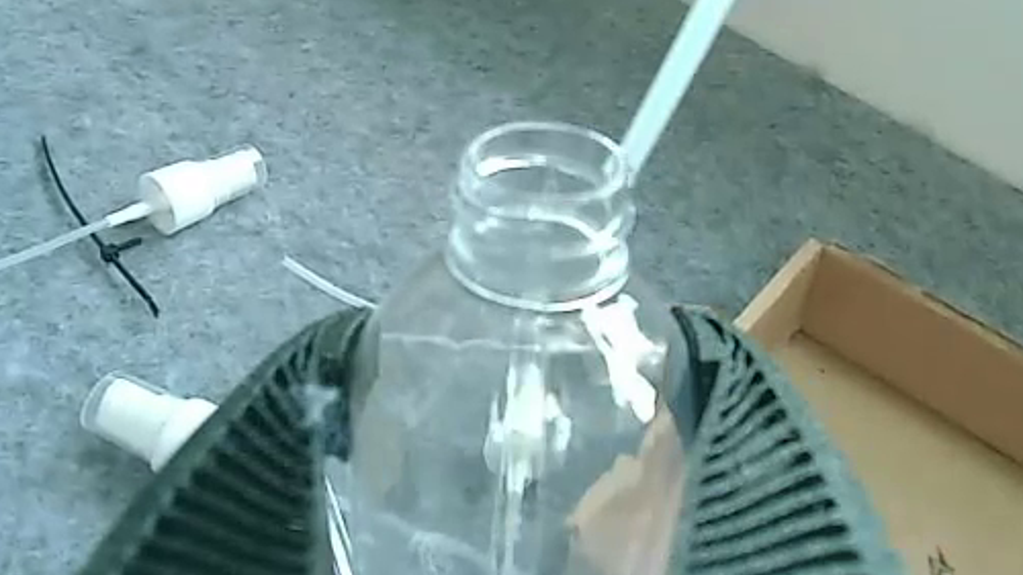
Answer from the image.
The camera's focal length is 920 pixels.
Operator: Tell me the width of the white cap located at column 183, row 191 in the real world. (Unit: centimetres)
Robot: ~2 cm
Operator: What does the white cap located at column 183, row 191 measure lengthwise? (Unit: centimetres)
Robot: ~4 cm
Operator: Which of these is closer to the viewer: the bottle located at column 518, row 371 or the white cap located at column 183, row 191?
Robot: The bottle
